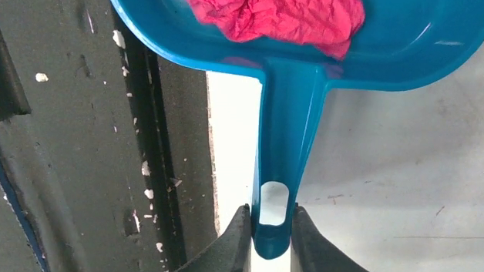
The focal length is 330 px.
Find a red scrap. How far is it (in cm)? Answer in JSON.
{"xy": [301, 16], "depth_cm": 11.0}
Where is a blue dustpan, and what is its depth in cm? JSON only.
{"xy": [426, 28], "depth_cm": 11.8}
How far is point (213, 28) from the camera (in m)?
0.113
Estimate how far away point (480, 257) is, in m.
0.195
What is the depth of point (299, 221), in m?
0.121
